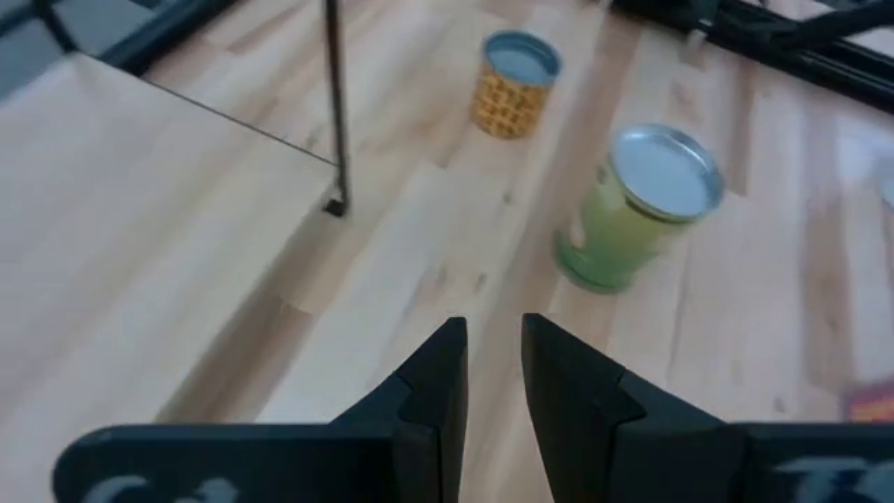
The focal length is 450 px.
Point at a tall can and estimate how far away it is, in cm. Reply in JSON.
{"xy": [657, 190], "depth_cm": 24.6}
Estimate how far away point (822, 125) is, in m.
0.466
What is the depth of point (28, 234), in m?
0.232
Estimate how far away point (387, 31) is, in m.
0.430
